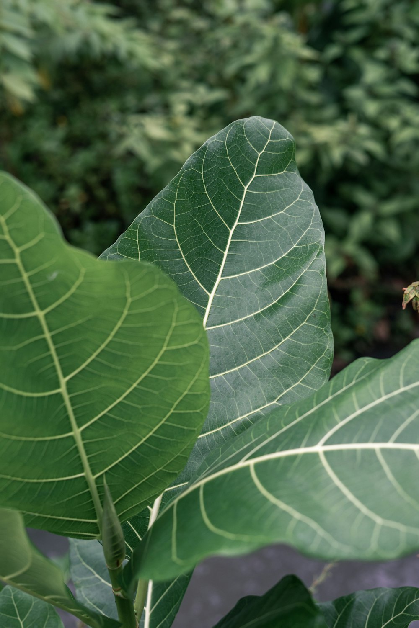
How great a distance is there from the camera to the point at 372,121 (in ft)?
9.71

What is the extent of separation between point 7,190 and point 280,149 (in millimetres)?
246

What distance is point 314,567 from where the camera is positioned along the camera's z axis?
1.99 meters

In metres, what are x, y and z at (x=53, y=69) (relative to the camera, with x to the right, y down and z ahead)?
(-0.79, -1.24, 2.94)

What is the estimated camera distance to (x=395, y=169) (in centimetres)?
306

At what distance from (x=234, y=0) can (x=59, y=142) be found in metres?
1.14

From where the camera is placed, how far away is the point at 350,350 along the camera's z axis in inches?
116

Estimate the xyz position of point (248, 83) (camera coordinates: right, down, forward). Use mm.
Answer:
(190, -1127, 2838)

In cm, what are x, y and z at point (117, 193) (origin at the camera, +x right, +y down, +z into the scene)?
(-49, -63, 305)

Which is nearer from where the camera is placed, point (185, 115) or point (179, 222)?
point (179, 222)

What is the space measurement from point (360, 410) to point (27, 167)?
3.01m

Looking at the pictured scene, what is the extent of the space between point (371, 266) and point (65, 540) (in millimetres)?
1845

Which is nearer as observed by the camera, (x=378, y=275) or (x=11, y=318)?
(x=11, y=318)

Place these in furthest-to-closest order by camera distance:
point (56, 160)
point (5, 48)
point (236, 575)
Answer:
point (56, 160) > point (5, 48) > point (236, 575)

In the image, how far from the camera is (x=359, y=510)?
26 centimetres

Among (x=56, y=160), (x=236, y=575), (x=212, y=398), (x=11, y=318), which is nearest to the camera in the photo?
(x=11, y=318)

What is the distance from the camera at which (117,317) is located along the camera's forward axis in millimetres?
279

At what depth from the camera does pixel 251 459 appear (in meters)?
0.32

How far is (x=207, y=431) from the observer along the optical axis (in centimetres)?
44

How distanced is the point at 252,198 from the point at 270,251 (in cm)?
4

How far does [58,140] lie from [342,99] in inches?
59.9

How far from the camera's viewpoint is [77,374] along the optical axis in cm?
29
